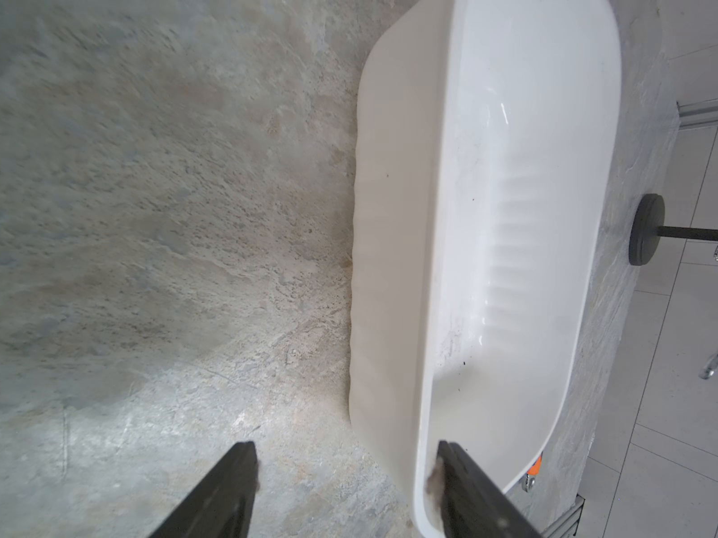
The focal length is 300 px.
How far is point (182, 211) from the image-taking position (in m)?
0.11

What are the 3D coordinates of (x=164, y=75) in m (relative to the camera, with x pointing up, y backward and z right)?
(0.060, -0.100, -0.065)

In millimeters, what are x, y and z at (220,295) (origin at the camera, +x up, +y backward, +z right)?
(-10, -121, -57)

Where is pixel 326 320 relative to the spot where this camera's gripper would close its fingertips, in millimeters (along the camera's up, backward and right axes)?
(28, -61, -14)

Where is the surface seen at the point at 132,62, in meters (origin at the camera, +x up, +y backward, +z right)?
(0.061, -0.095, -0.072)

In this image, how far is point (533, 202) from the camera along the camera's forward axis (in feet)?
0.70

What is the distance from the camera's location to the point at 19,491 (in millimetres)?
91

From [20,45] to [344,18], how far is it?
0.11 m

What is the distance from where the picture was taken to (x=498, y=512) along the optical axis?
6.3 cm

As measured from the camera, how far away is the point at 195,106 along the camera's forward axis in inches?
4.20

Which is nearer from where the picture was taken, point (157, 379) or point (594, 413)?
point (157, 379)

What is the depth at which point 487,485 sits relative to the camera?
7.1 cm

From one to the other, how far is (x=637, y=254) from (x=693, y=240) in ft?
0.53

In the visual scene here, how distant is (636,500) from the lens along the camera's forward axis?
54.8cm

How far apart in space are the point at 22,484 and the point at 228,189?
0.374ft

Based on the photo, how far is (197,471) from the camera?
0.12 metres

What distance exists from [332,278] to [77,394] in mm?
104

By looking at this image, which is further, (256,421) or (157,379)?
(256,421)

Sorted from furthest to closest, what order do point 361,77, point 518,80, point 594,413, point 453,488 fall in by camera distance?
point 594,413 > point 518,80 > point 361,77 > point 453,488

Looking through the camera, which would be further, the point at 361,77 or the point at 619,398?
the point at 619,398

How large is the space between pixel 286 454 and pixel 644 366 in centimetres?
70.5

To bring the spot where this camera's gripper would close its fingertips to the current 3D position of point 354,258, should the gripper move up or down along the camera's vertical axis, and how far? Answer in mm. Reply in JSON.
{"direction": "up", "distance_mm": 58}

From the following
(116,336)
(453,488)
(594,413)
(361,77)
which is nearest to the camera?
(453,488)

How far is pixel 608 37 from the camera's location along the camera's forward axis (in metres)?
0.16

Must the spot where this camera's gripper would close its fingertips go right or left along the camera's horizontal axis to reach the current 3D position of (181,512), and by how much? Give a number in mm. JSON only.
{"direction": "left", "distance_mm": 35}

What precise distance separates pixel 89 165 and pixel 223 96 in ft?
0.16

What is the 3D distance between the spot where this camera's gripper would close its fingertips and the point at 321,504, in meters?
0.11
